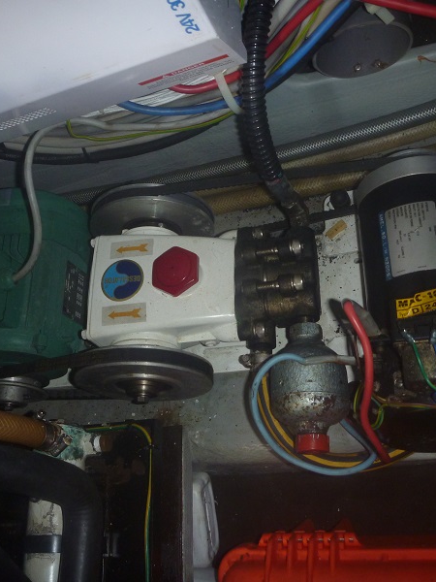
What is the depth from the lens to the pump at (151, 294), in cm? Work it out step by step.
Opposite edges: (88, 287), (235, 287)
Actual size across the view ≈ 15.9 cm
Size in the image = 235 - 88 = 147 px
Focal length ≈ 630 px
Distance = focal length · actual size / size in the image = 630 · 15.9 / 147 = 68.1 cm
